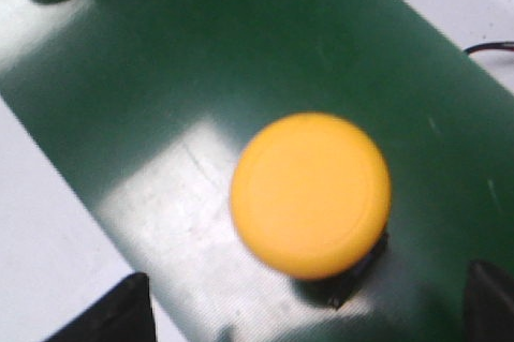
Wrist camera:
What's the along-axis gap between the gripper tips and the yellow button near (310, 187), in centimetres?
1.4 cm.
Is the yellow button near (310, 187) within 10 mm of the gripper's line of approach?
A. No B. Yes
A.
